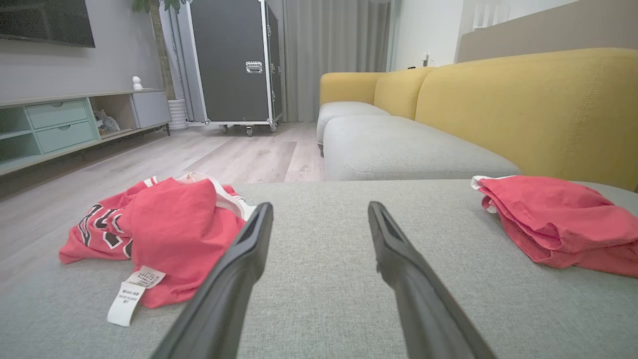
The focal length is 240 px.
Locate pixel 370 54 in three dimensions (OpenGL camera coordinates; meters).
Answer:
(0.718, 1.929, -3.414)

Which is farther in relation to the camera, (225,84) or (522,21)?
(225,84)

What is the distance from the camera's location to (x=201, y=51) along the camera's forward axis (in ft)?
7.644

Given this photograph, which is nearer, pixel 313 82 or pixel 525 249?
pixel 525 249

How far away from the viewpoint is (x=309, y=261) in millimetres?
271

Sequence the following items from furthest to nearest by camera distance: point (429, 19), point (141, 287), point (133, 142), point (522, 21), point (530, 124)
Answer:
point (133, 142), point (429, 19), point (522, 21), point (530, 124), point (141, 287)

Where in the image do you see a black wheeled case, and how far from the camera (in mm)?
[234,60], 2376 mm

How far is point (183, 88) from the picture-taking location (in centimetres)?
336.9

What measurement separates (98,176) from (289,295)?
1982 mm

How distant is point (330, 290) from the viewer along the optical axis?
235 millimetres

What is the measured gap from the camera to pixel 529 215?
0.934ft

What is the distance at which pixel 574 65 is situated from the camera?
630mm

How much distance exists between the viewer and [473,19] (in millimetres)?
1606

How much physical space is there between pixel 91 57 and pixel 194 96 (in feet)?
4.563

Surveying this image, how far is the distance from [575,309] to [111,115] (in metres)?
3.027

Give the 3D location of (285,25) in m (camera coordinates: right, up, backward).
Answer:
(-0.463, 2.226, -3.231)

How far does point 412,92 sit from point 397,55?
5.405ft

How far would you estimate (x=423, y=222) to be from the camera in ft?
1.101
